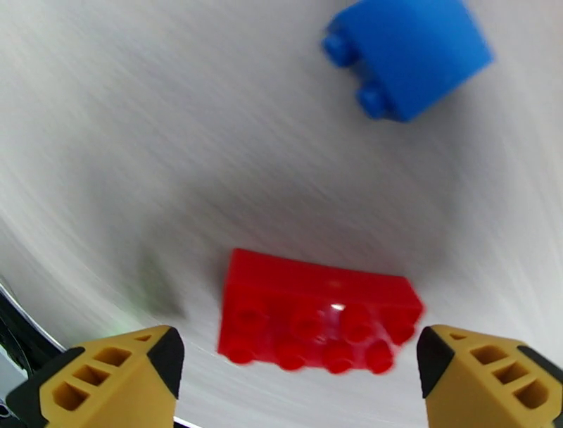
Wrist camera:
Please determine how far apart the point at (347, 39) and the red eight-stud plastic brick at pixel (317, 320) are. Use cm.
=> That's roughly 7.7 cm.
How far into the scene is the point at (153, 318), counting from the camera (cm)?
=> It's about 10.0 cm away.
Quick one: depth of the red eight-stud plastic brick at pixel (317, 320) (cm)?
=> It's roughly 7.9 cm from the lens.
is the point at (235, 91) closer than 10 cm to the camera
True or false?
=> True
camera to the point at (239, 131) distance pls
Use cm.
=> 8.0 cm from the camera.
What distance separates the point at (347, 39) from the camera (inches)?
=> Somewhere near 2.6 in.
